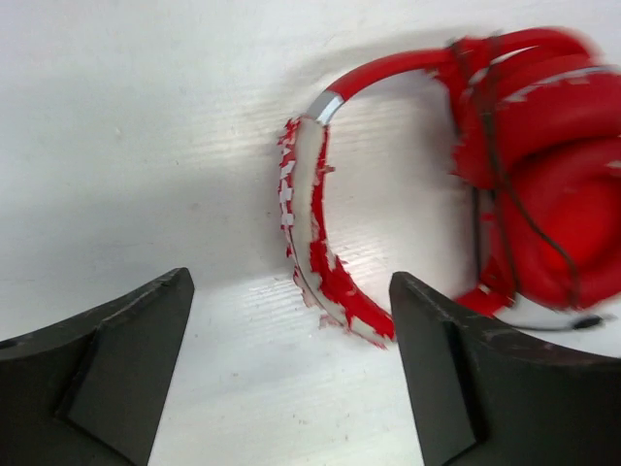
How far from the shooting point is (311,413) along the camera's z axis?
248mm

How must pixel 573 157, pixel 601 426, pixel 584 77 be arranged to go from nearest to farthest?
1. pixel 601 426
2. pixel 584 77
3. pixel 573 157

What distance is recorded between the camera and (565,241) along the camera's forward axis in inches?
7.80

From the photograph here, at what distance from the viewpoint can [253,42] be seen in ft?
0.677

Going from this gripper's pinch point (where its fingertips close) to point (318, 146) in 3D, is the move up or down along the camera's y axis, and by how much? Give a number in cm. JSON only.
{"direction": "up", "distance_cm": 6.1}

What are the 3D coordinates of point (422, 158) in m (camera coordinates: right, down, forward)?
(0.074, -0.048, 0.236)

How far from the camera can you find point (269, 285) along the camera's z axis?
229 mm

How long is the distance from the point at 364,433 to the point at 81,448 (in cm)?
21.7

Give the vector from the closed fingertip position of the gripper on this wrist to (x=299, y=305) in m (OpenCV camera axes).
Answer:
(0.003, 0.025, 0.085)

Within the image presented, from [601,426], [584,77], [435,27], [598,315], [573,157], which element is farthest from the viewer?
[598,315]

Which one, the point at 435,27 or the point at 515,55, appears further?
the point at 435,27

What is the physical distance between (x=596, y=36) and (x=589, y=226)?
14.1 cm

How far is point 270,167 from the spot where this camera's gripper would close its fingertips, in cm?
9.0

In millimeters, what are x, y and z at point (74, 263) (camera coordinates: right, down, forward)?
(-125, 15, 206)

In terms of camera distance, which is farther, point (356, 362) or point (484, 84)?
point (356, 362)

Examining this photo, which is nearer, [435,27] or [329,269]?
[329,269]

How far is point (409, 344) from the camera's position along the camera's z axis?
123 millimetres

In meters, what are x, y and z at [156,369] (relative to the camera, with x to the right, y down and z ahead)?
(-0.046, 0.042, 0.120)

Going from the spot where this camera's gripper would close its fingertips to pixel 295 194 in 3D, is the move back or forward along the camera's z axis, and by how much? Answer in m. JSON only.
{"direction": "forward", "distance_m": 0.040}

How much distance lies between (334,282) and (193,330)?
90 millimetres

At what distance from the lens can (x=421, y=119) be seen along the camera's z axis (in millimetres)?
232

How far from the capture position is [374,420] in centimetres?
25.8

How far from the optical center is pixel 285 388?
0.241 metres

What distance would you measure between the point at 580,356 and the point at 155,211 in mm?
197

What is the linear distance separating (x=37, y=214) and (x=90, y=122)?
5.6cm

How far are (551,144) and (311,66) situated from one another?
13.0 cm

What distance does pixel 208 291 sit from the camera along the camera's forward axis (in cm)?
22.3
